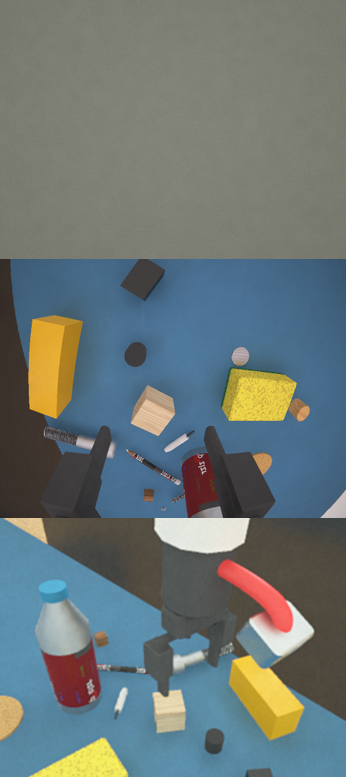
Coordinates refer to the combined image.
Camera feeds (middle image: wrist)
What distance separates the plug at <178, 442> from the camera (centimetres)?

26.7cm

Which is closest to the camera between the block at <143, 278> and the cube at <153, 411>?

the block

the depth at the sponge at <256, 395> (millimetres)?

211mm

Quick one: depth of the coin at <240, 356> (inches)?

8.9in

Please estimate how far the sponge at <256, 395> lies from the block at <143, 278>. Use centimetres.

18.0cm

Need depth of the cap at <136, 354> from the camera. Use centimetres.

19.4cm

